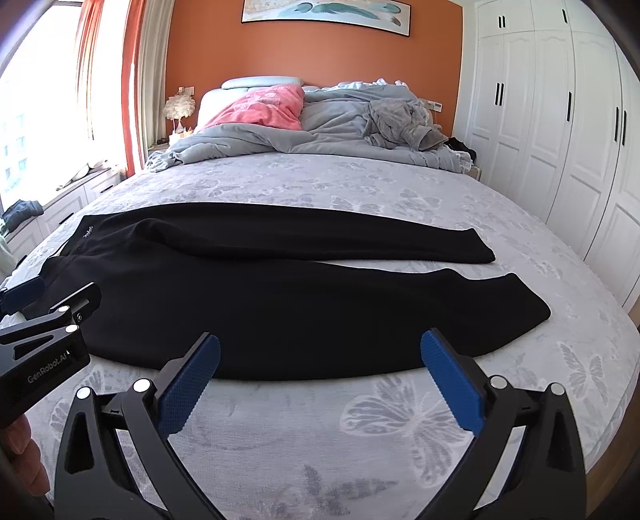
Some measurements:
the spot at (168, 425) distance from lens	2.2 in
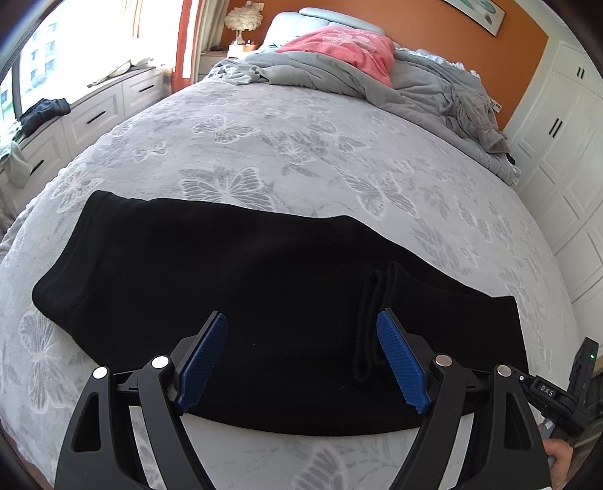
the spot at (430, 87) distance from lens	36.9 in
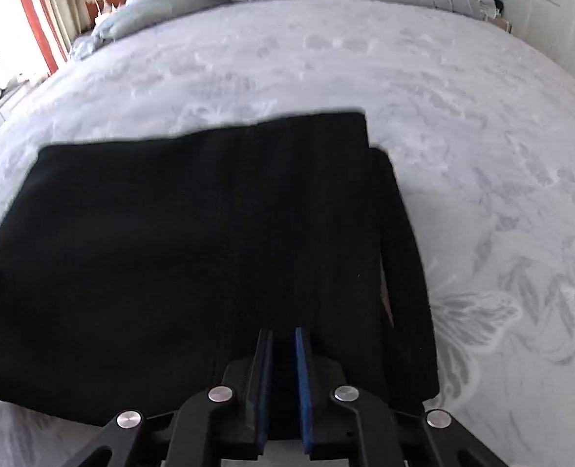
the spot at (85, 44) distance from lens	28.0 in
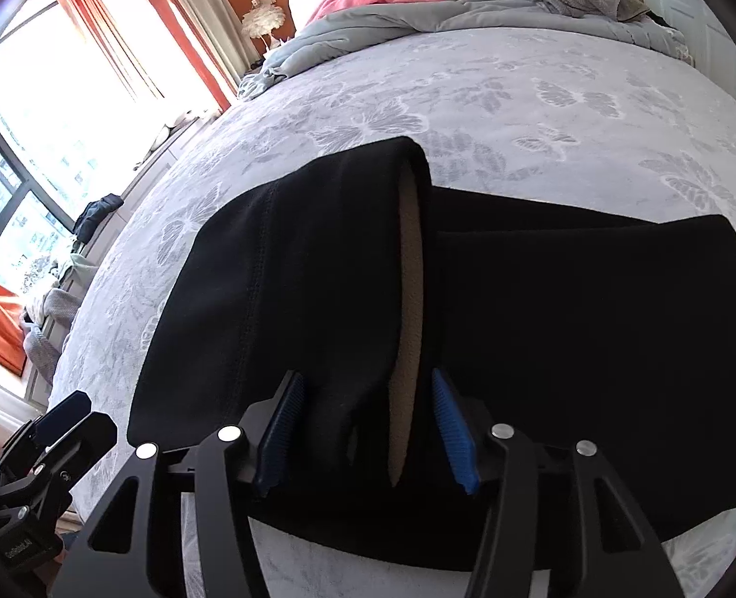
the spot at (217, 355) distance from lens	5.5 in
